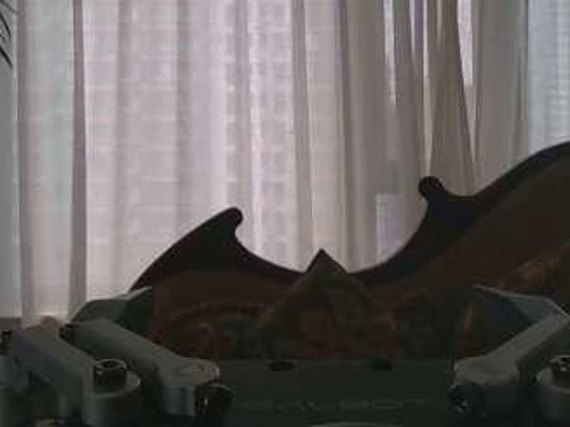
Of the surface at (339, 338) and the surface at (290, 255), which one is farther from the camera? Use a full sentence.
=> When the surface at (290, 255) and the surface at (339, 338) are compared by camera distance, the farther is the surface at (290, 255).
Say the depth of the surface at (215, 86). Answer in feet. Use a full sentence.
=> The estimated depth of the surface at (215, 86) from the camera is 7.9 feet.
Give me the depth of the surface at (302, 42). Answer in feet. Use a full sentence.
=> The scene depth at the surface at (302, 42) is 8.0 feet.
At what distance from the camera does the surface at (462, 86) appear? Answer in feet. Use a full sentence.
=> The surface at (462, 86) has a depth from the camera of 8.1 feet.
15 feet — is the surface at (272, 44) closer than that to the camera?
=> yep
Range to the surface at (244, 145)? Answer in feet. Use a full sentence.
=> Relative to the camera, the surface at (244, 145) sits at a depth of 8.0 feet.
